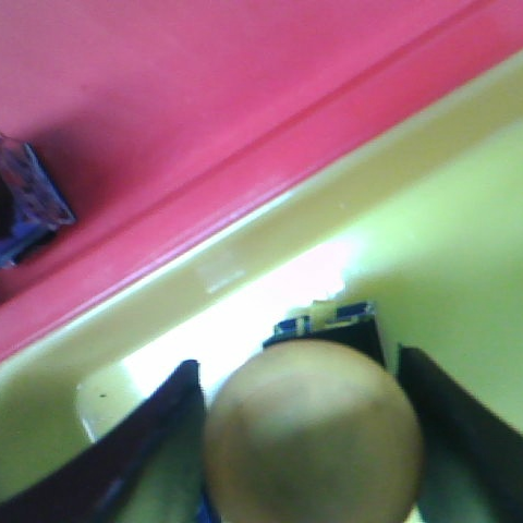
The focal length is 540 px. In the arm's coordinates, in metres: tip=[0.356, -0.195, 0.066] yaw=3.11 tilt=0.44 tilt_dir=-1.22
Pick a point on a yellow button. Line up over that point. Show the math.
Yellow button: at (316, 436)
Going straight down, the gripper lands at: (309, 396)
Gap right in the picture: about 0.006 m
Gap up in the picture: about -0.001 m
Picture right, in the arm's axes = (cos(yaw), sin(yaw)) = (cos(3.11), sin(3.11)) = (-1.000, 0.032)
Picture up, in the arm's axes = (-sin(yaw), cos(yaw)) = (-0.032, -1.000)
Move = gap right * picture right + gap up * picture up = 0.006 * (-1.000, 0.032) + (-0.001) * (-0.032, -1.000) = (-0.006, 0.001) m
Goal = tip + move = (0.356, -0.195) + (-0.006, 0.001) = (0.350, -0.194) m
Distance to move = sqrt((-0.006)^2 + 0.001^2) = 0.006 m
Lined up before the move (within 0.02 m)? 0.006 < 0.02, so yes
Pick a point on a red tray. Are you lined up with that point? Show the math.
Red tray: at (168, 98)
Going straight down, the gripper lands at: (309, 396)
Gap right in the picture: about -0.052 m
Gap up in the picture: about 0.085 m
Picture right, in the arm's axes = (cos(yaw), sin(yaw)) = (cos(3.11), sin(3.11)) = (-1.000, 0.032)
Picture up, in the arm's axes = (-sin(yaw), cos(yaw)) = (-0.032, -1.000)
Move = gap right * picture right + gap up * picture up = -0.052 * (-1.000, 0.032) + 0.085 * (-0.032, -1.000) = (0.049, -0.087) m
Goal = tip + move = (0.356, -0.195) + (0.049, -0.087) = (0.405, -0.282) m
Distance to move = sqrt(0.049^2 + (-0.087)^2) = 0.100 m
Lined up (within 0.02 m)? 0.100 >= 0.02, so no
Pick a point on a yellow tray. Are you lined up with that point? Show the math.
Yellow tray: at (517, 218)
Going straight down, the gripper lands at: (309, 396)
Gap right in the picture: about 0.055 m
Gap up in the picture: about 0.041 m
Picture right, in the arm's axes = (cos(yaw), sin(yaw)) = (cos(3.11), sin(3.11)) = (-1.000, 0.032)
Picture up, in the arm's axes = (-sin(yaw), cos(yaw)) = (-0.032, -1.000)
Move = gap right * picture right + gap up * picture up = 0.055 * (-1.000, 0.032) + 0.041 * (-0.032, -1.000) = (-0.056, -0.039) m
Goal = tip + move = (0.356, -0.195) + (-0.056, -0.039) = (0.300, -0.234) m
Distance to move = sqrt((-0.056)^2 + (-0.039)^2) = 0.068 m
Lined up (within 0.02 m)? 0.068 >= 0.02, so no
